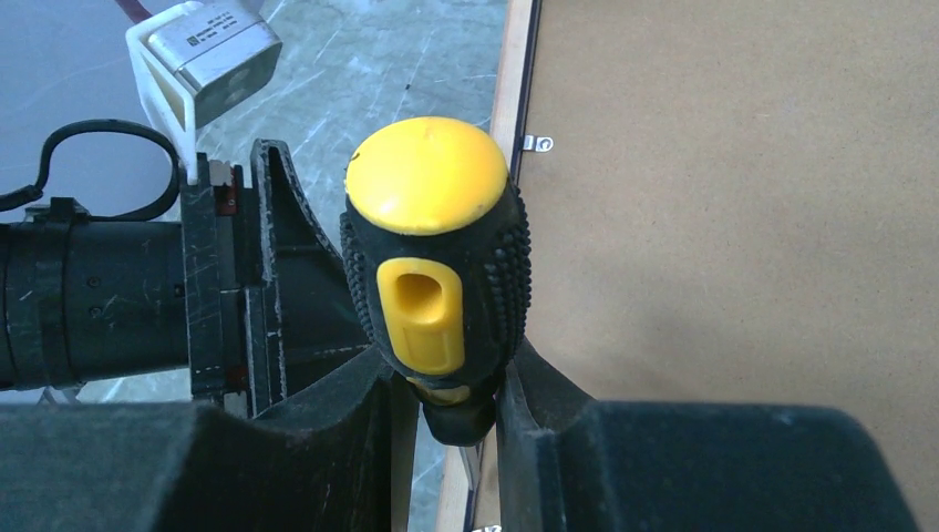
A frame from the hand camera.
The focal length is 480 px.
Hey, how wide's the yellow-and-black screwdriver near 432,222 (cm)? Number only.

2.8

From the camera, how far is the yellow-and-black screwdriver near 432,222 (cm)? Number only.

6.2

